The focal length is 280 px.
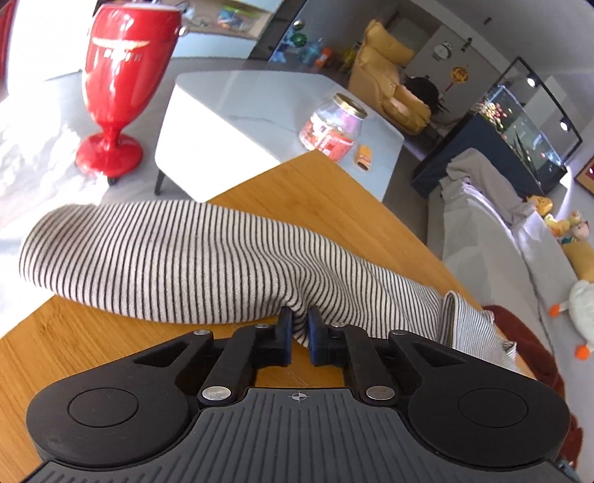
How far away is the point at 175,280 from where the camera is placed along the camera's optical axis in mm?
132

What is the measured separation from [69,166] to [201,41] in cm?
155.7

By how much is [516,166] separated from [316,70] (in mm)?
2935

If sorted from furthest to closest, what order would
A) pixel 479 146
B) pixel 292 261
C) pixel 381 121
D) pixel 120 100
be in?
1. pixel 479 146
2. pixel 381 121
3. pixel 120 100
4. pixel 292 261

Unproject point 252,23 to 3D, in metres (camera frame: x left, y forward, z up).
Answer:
(0.424, 1.944, 2.060)

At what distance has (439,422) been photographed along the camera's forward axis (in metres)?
0.046

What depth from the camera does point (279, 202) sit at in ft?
0.801

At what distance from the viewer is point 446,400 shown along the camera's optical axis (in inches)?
2.05

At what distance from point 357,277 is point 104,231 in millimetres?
171

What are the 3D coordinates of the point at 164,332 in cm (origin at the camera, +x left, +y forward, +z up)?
(6.9, 12.8, -4.5)

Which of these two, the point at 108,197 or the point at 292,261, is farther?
the point at 108,197

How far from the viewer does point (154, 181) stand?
2.789ft

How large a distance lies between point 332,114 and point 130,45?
1.683ft

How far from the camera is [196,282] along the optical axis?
0.446 ft

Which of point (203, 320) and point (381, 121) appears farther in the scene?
point (381, 121)

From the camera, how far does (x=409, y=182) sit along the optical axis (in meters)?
2.239

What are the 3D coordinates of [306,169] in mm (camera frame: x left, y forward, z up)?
(-10, 306, 86)

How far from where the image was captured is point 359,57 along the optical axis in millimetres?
1986

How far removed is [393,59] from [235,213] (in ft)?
9.033

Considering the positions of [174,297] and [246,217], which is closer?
[174,297]

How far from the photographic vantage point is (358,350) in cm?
8.2

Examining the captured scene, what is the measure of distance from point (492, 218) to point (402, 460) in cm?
163.8

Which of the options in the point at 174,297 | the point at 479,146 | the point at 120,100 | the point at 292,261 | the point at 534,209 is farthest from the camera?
the point at 479,146
